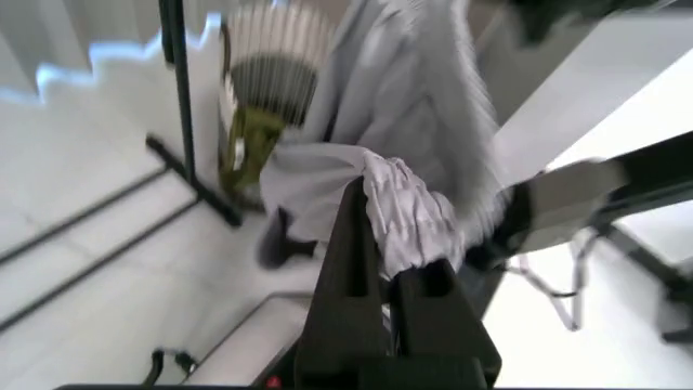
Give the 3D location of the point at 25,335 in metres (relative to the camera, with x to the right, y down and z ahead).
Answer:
(-0.696, 0.300, 0.759)

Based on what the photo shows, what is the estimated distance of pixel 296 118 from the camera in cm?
118.3

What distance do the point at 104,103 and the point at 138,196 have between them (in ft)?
1.257

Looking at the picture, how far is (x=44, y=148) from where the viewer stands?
989 millimetres

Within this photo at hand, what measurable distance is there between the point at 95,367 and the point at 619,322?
5.792ft

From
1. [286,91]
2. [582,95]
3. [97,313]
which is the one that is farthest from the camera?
[286,91]

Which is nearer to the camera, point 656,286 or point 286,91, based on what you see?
point 286,91

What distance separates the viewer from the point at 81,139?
104.0 centimetres

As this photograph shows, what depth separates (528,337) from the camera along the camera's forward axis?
3.914 ft

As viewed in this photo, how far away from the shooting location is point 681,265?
1.569 meters

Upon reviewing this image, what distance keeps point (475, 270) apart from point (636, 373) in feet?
4.011

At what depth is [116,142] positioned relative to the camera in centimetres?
106.8

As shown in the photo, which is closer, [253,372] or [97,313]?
[253,372]

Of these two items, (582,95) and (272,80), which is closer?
(582,95)

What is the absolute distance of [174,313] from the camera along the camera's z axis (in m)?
0.872

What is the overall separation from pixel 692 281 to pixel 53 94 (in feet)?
8.385

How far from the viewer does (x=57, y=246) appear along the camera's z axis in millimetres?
865

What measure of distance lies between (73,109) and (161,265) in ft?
1.983

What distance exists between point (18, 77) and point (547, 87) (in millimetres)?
1364

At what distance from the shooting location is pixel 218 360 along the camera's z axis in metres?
0.630

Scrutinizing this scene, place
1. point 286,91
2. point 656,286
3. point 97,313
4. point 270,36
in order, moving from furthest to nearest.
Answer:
point 656,286 > point 286,91 > point 270,36 > point 97,313

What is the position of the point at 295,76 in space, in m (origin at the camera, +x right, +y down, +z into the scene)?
(-0.154, -0.375, 1.087)

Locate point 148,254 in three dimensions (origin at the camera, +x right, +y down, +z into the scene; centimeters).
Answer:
(-51.7, 14.9, 92.3)
